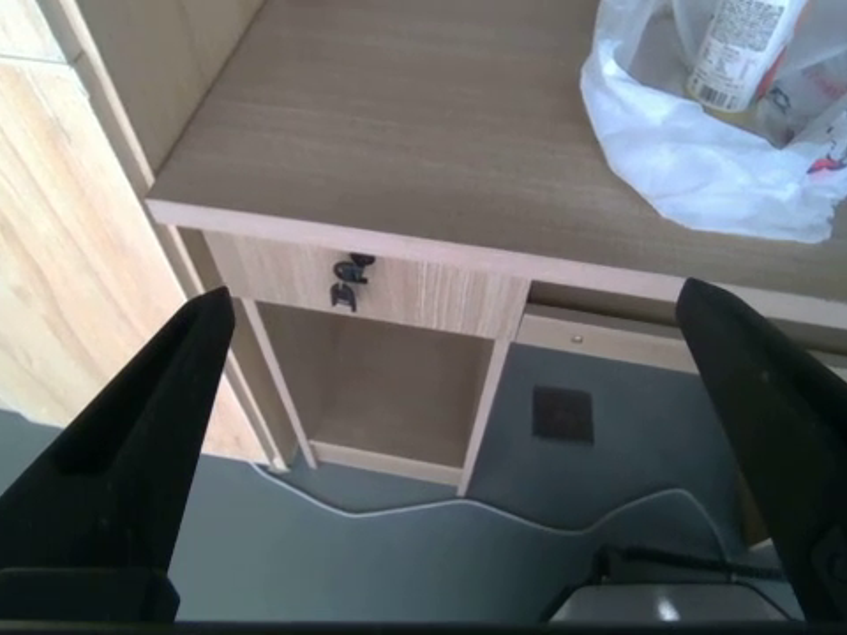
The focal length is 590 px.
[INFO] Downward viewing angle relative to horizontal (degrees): 56°
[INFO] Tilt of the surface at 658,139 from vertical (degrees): 29°
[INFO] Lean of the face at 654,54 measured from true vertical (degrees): 55°
